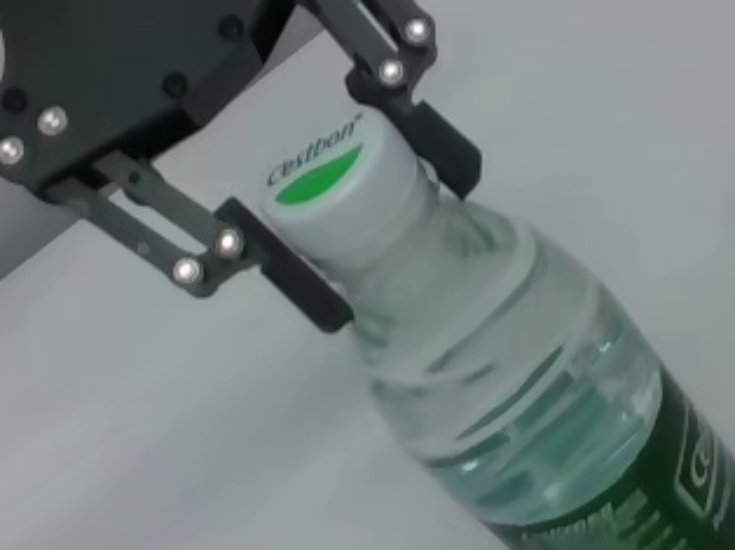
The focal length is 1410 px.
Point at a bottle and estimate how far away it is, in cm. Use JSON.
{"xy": [516, 380], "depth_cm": 29.2}
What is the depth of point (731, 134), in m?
0.54
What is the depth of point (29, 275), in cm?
76.9
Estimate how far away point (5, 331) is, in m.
0.73
